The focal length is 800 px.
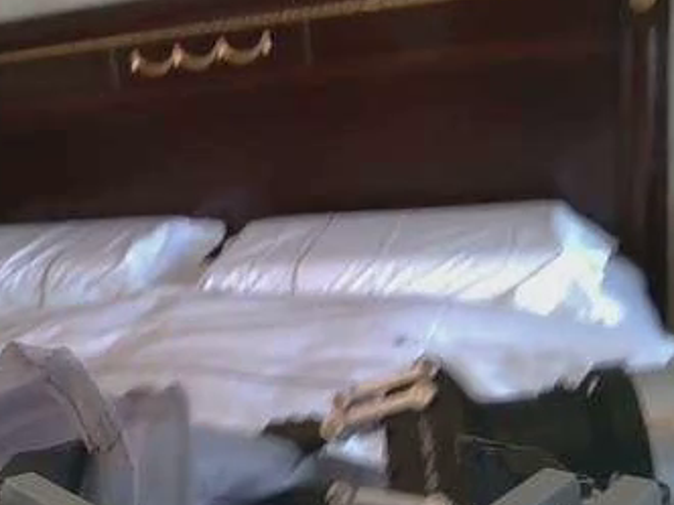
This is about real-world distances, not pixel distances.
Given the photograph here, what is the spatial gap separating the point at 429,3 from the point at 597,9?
0.32 meters

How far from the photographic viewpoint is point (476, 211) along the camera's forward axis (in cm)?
166.4

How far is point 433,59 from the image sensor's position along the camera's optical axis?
5.569 feet

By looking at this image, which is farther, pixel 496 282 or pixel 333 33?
pixel 333 33

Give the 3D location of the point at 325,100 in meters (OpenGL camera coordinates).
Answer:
(-0.028, 0.334, -1.776)

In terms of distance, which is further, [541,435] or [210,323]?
[210,323]

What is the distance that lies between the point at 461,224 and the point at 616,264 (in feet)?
0.96

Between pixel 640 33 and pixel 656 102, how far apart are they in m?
0.14

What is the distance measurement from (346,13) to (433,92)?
0.25 meters

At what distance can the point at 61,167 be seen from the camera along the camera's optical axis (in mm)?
1995

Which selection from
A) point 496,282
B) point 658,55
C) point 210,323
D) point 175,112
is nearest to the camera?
point 210,323

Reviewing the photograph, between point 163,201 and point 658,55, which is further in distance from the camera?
point 163,201

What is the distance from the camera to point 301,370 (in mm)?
982

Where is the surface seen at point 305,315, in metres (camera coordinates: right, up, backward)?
(-0.046, -0.090, -1.141)

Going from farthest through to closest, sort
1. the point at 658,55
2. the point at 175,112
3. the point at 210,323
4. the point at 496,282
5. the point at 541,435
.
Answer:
1. the point at 175,112
2. the point at 658,55
3. the point at 496,282
4. the point at 210,323
5. the point at 541,435

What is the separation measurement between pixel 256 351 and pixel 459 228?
632 mm

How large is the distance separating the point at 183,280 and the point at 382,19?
0.69m

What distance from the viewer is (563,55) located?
1.64 m

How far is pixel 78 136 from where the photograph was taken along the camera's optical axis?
1956mm

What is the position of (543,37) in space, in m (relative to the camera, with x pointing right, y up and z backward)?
(0.398, 0.421, -1.635)

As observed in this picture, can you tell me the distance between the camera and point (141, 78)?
1.87m

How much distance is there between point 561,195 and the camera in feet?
5.64

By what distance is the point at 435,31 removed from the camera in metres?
1.68
